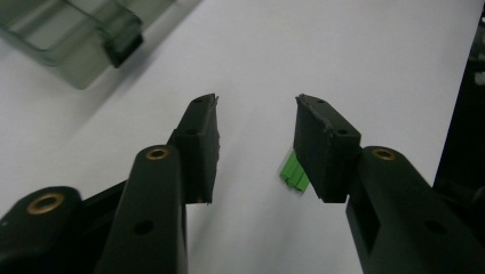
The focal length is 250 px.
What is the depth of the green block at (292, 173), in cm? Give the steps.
Real size ≈ 2.1 cm
Endpoints: (286, 162), (302, 192)
Size in the image = √((302 - 286)² + (192 - 162)²) = 34 px
Depth = focal length · real size / size in the image = 250 · 2.1 / 34 = 15.4 cm
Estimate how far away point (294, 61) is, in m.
0.189
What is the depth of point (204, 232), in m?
0.140
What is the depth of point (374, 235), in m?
0.068
